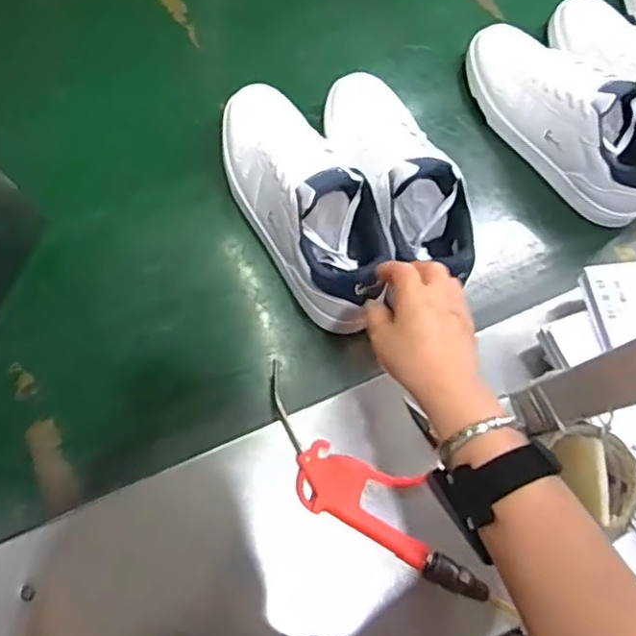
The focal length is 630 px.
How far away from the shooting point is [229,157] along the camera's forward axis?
2.158ft

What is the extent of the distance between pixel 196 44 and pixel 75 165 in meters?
0.215

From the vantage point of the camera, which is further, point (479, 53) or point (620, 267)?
point (479, 53)

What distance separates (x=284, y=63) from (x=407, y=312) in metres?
0.431

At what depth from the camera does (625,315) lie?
61.3 centimetres

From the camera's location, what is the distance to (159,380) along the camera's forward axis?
61.5 centimetres

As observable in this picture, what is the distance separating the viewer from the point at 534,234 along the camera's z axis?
0.713 meters

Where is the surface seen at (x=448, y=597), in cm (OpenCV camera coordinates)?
(11.6, 25.2, 60.3)

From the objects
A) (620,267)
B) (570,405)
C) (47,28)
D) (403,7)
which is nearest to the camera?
(570,405)

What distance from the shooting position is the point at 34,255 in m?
0.625

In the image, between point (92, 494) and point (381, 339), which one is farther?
point (92, 494)

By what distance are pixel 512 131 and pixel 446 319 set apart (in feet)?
1.197

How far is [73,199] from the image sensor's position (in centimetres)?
64.4

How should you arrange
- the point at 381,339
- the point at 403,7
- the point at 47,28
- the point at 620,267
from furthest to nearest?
the point at 403,7 → the point at 47,28 → the point at 620,267 → the point at 381,339

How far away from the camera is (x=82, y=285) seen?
632 mm

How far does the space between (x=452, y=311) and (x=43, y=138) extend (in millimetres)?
475

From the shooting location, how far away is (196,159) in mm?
681

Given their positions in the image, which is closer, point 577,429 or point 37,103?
point 577,429

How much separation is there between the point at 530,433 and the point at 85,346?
435mm

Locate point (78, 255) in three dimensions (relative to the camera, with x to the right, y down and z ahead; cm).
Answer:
(-25.0, -6.6, 63.7)

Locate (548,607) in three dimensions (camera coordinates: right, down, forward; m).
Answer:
(0.122, 0.154, 0.359)

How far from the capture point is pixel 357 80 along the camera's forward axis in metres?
0.683

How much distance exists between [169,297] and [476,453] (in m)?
0.362
